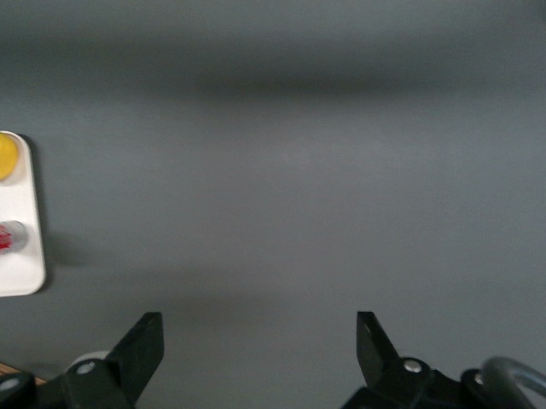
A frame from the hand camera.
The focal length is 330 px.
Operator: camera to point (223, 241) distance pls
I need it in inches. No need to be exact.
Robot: The range from the camera to point (223, 241) is 22 inches.
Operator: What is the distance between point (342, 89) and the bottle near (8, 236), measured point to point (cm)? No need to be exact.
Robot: Straight-line distance, point (342, 89) to the bottle near (8, 236): 58 centimeters.
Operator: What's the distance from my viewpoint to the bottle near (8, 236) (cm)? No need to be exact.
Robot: Relative to the camera, the bottle near (8, 236) sits at a depth of 50 centimeters.
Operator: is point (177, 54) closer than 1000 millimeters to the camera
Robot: yes
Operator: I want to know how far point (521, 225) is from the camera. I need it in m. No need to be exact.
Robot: From the viewpoint of this photo, point (521, 225) is 0.56 meters away.
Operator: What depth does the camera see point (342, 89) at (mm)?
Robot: From where the picture was taken, point (342, 89) is about 538 millimeters away.
